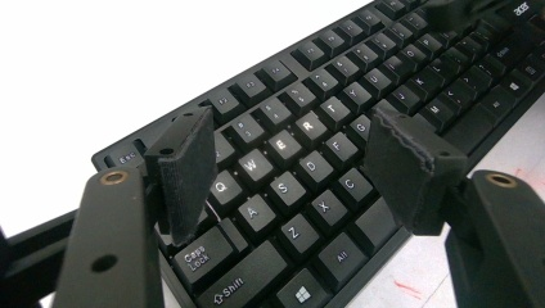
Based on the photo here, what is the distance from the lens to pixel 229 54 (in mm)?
197

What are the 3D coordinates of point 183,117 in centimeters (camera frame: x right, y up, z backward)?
(-3.1, 1.3, -9.8)

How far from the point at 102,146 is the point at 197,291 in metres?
0.098

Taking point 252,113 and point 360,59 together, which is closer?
point 252,113

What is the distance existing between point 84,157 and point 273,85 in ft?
0.369

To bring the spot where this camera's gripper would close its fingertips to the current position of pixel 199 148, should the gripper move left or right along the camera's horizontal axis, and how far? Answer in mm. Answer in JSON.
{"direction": "left", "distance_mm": 28}

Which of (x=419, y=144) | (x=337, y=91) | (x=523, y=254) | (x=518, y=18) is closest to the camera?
(x=523, y=254)

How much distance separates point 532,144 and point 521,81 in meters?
0.042

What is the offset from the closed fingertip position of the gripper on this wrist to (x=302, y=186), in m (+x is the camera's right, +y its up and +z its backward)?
(0.010, -0.020, -0.027)

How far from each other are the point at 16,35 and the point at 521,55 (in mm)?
349

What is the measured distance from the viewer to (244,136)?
0.469ft

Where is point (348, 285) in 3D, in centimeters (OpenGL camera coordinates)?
(3.3, -5.7, -12.0)

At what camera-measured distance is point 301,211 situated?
13.3cm

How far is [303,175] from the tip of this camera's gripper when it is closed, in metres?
0.036

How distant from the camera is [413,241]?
146 millimetres

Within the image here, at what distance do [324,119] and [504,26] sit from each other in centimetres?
16.7

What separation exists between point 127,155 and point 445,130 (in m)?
0.174

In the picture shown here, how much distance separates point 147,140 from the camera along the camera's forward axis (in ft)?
0.462

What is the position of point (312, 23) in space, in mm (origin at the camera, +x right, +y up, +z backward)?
(32, 104, -222)

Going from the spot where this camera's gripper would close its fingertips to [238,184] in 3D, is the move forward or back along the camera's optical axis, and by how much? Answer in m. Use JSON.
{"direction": "forward", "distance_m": 0.026}

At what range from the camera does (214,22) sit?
0.212 metres

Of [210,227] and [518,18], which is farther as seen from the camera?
[518,18]

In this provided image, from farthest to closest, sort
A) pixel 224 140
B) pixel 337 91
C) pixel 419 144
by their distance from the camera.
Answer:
pixel 337 91, pixel 224 140, pixel 419 144

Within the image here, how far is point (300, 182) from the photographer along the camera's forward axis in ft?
0.446

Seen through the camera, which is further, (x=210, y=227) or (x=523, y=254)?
(x=210, y=227)

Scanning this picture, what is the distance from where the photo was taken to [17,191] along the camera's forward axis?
0.463 feet

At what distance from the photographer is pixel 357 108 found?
15.9cm
